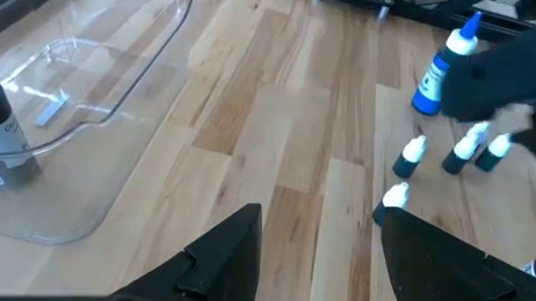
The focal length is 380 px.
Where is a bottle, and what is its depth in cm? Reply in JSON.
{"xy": [461, 44], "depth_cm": 37.8}
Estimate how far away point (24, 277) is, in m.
0.24
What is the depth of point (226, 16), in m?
0.51
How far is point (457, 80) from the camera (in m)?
0.17
